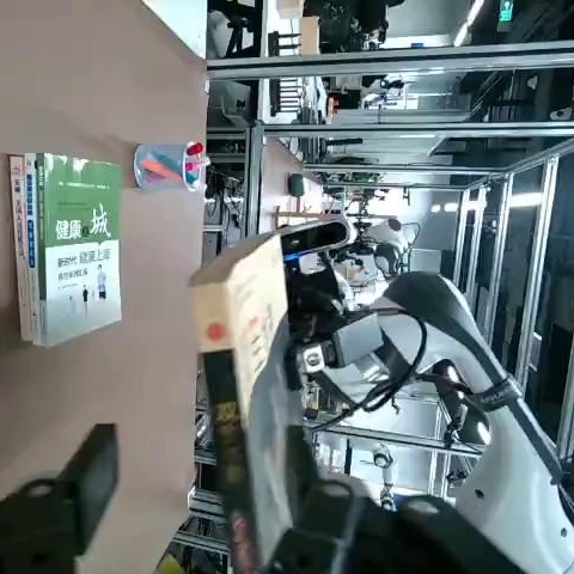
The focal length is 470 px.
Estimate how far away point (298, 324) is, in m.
0.443
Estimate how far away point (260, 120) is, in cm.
174.9
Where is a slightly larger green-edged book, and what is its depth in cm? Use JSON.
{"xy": [78, 190], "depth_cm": 60.8}
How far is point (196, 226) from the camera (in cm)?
116.9
